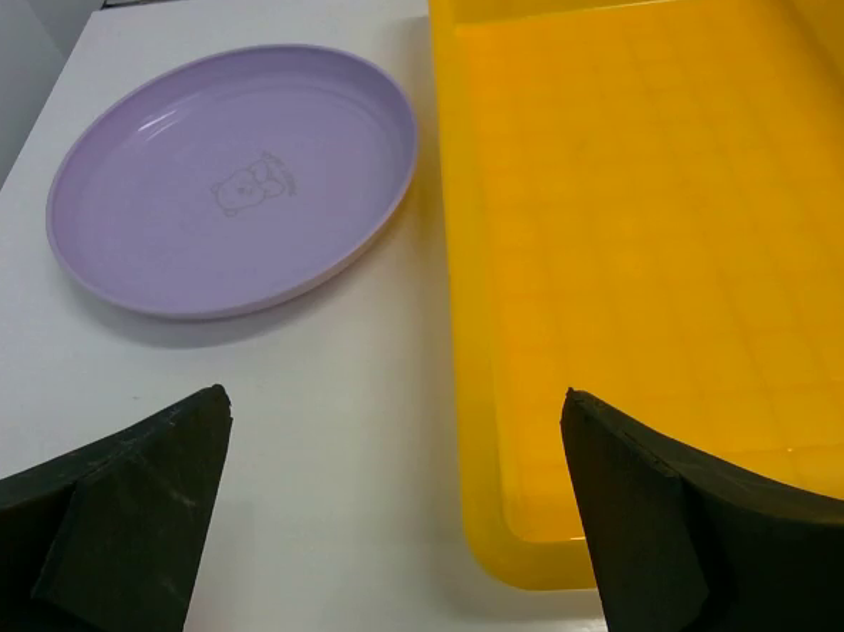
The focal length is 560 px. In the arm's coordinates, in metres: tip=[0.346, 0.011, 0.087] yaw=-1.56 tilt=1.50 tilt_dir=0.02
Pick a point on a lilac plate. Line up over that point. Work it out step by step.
Lilac plate: pixel (234, 181)
Going straight down, the gripper lands at: (427, 506)
Offset right in the image ~ -0.111 m
Offset up in the image ~ 0.192 m
Image right, in the arm's axes = (cos(yaw), sin(yaw)) = (cos(-1.56), sin(-1.56)) = (0.011, -1.000)
Image up, in the arm's axes = (-sin(yaw), cos(yaw)) = (1.000, 0.011)
Move = offset right * image right + offset up * image up = -0.111 * (0.011, -1.000) + 0.192 * (1.000, 0.011) = (0.191, 0.113) m
Goal = tip + move = (0.346, 0.011) + (0.191, 0.113) = (0.537, 0.124) m
Distance to move = sqrt(0.191**2 + 0.113**2) = 0.222 m
Lined up already (within 0.02 m)? 0.222 >= 0.02, so no
